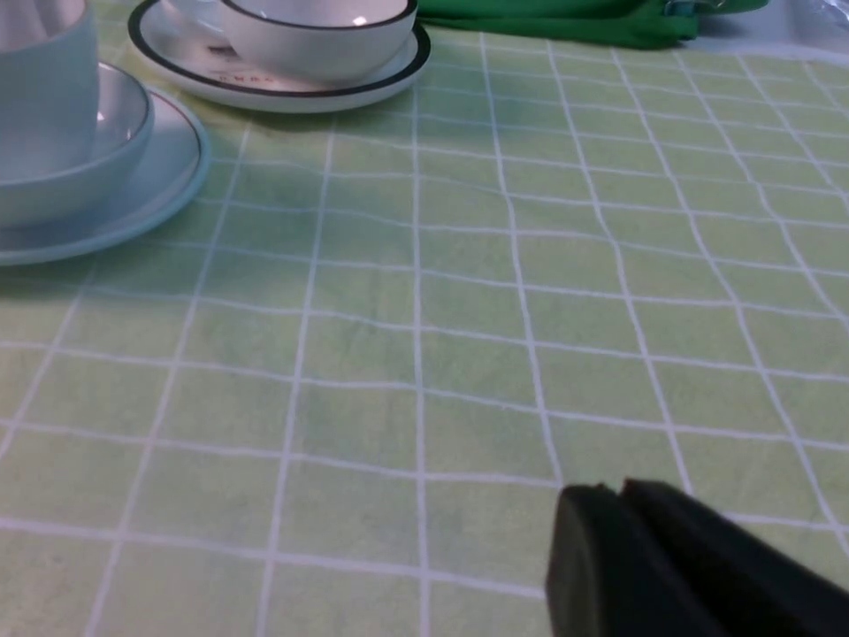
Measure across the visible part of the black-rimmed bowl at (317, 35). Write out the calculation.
Physical span: about 9.8 cm
Edge pixels: (230, 42), (404, 42)
Apparent span = 404 - 230 = 174 px
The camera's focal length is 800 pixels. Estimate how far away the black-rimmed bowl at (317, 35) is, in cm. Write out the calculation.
Distance from the camera = focal length * physical span / apparent span = 800 * 9.8 / 174 = 45.1 cm
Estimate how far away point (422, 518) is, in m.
0.27
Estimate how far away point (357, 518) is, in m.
0.26
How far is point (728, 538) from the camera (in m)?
0.10
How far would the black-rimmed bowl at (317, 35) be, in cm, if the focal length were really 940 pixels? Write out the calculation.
Distance from the camera = focal length * physical span / apparent span = 940 * 9.8 / 174 = 52.9 cm
